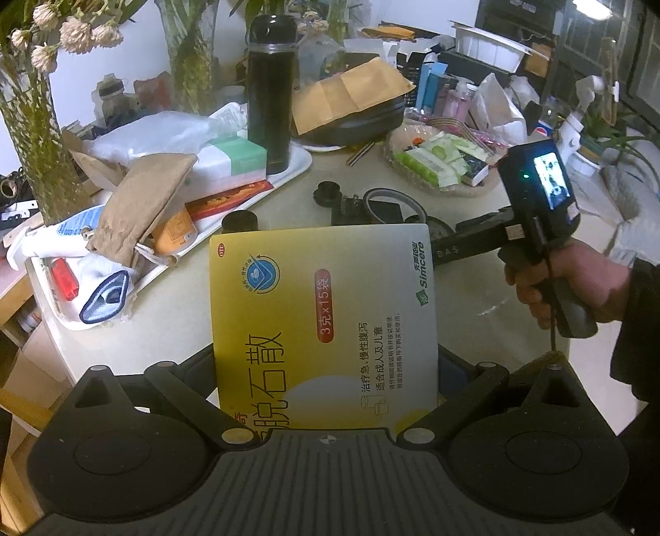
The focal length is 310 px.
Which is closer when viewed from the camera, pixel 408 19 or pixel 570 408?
pixel 570 408

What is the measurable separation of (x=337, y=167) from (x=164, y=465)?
0.489m

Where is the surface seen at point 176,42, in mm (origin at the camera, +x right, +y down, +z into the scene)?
(-220, -339, 310)

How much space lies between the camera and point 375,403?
0.380 ft

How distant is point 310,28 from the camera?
1.213 feet

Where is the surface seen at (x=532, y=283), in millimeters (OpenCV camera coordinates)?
(190, 9, 238)

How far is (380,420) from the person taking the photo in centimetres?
11.4

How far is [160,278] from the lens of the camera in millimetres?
305

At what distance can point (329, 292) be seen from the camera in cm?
12.1

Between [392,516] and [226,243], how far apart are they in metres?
0.112

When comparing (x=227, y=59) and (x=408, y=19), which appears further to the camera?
(x=408, y=19)

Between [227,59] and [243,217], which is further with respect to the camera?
[227,59]

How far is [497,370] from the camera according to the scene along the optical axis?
88 millimetres

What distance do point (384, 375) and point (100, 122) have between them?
0.870 metres

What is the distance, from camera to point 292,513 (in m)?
0.040

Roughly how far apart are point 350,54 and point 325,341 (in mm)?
709

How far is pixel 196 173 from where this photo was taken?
0.334 metres

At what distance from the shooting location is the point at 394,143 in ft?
1.657

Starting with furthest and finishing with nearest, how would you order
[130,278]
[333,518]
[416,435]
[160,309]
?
[160,309], [130,278], [416,435], [333,518]

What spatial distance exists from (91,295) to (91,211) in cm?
14.7

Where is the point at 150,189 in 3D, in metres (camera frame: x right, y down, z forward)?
(-0.176, -0.084, 0.261)

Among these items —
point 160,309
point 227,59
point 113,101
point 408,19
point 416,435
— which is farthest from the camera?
point 408,19

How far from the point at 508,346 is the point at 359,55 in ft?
2.168
